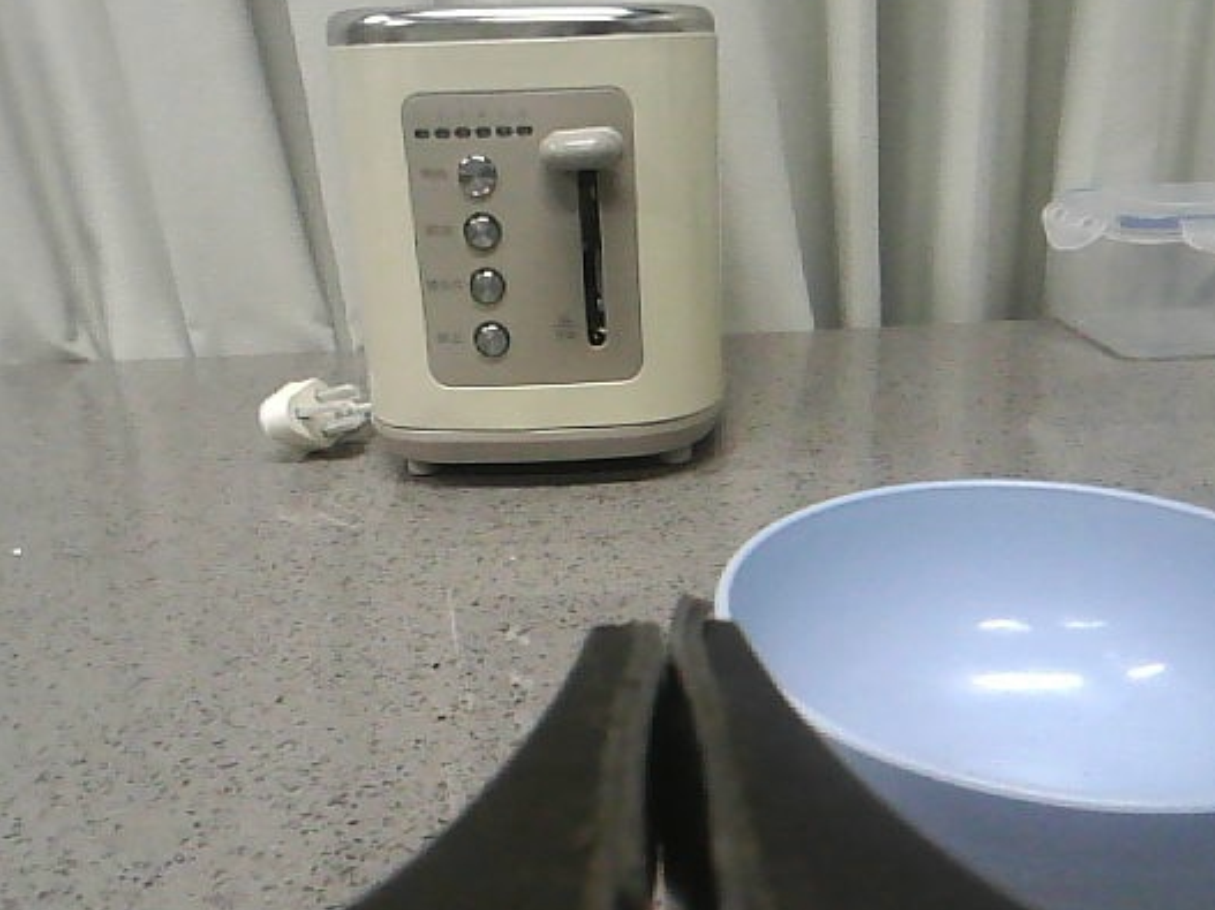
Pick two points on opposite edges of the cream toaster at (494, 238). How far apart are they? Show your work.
Real size ≈ 14.1 cm
Edge pixels: (356, 242), (720, 233)
Apparent size = √((720 - 356)² + (242 - 233)²) = 364 px
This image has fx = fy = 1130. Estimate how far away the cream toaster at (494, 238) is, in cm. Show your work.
Distance from the camera = focal length × real size / apparent size = 1130 × 14.1 / 364 = 43.8 cm
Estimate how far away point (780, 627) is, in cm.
26.7
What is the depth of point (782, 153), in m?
0.678
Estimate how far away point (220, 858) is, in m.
0.253
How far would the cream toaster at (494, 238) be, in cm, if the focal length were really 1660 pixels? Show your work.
Distance from the camera = focal length × real size / apparent size = 1660 × 14.1 / 364 = 64.3 cm
